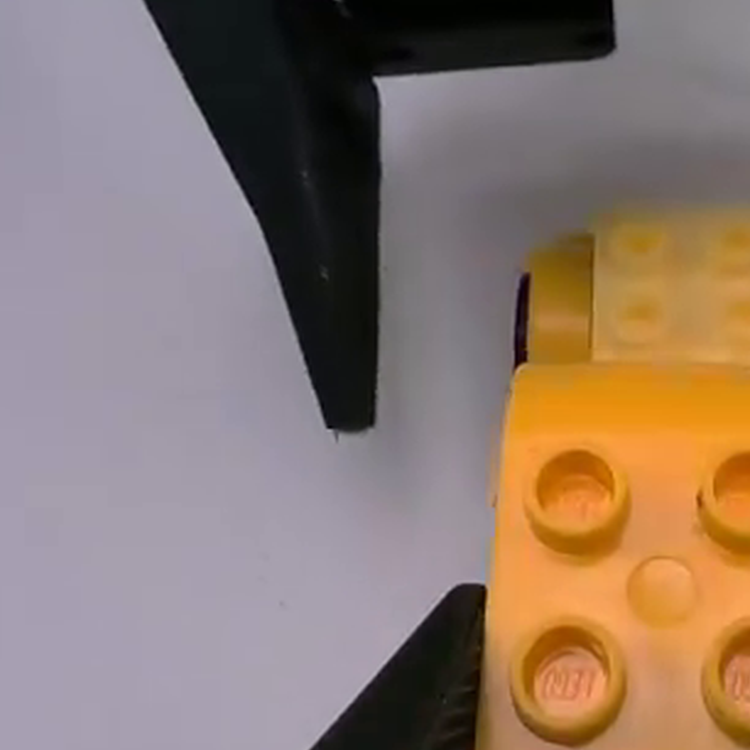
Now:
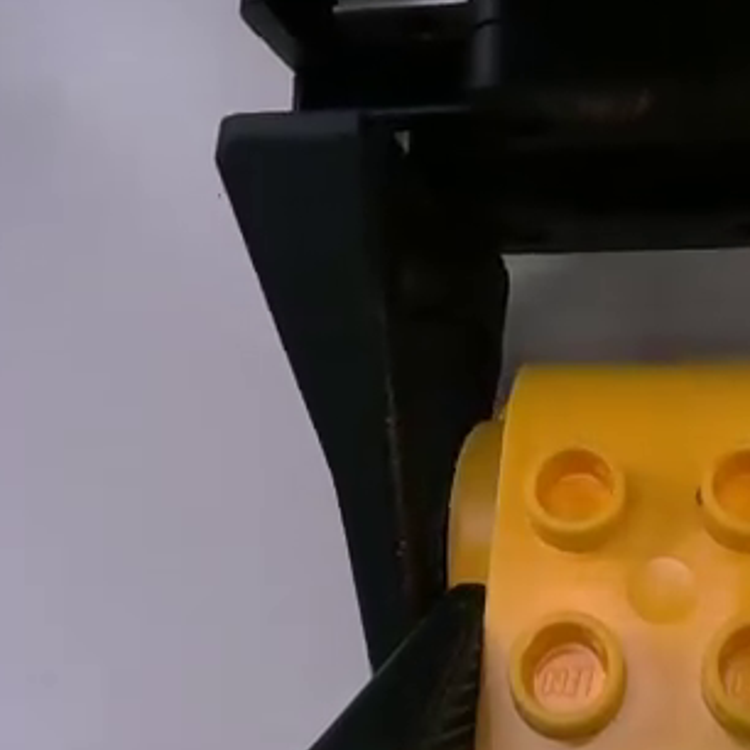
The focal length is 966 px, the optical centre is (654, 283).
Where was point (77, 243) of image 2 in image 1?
[129, 173]
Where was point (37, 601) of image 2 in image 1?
[130, 445]
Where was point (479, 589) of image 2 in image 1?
on the gripper
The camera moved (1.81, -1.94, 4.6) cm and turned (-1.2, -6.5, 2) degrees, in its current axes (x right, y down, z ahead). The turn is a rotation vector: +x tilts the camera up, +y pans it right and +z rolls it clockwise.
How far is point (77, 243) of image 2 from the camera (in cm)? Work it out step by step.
In image 1: (129, 173)
Lens distortion: too large to triangulate
Depth by eye ≈ 19.7 cm
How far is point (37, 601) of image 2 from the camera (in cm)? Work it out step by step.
In image 1: (130, 445)
Lens distortion: too large to triangulate
Depth by eye ≈ 15.0 cm
